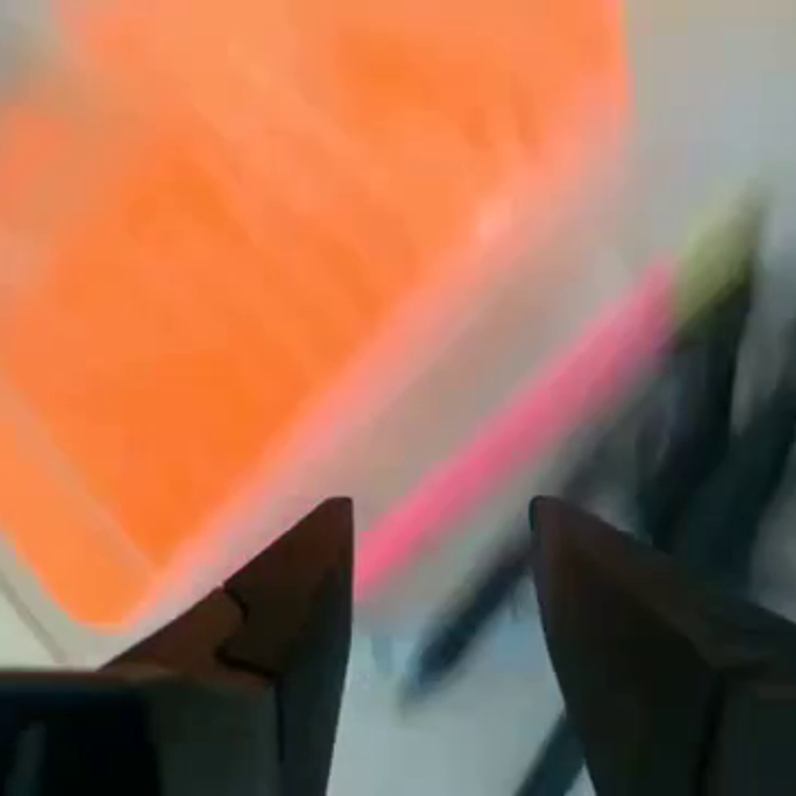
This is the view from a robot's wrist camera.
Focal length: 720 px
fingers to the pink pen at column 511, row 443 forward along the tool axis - 8.2cm
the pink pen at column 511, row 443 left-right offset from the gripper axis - Right by 2.7cm
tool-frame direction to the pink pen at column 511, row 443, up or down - Down
